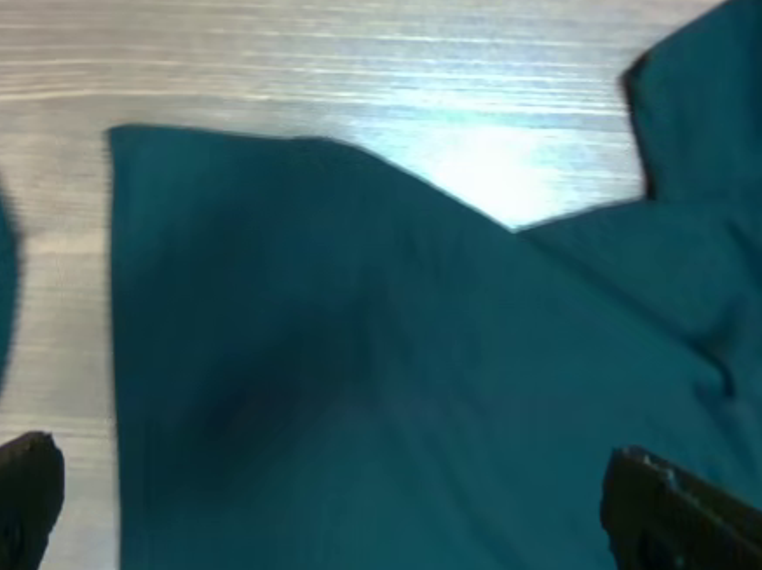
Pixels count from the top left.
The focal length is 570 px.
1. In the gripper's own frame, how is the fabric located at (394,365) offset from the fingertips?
Right by 3.8cm; down by 14.9cm; forward by 23.3cm
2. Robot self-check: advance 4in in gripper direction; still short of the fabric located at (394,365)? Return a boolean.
True
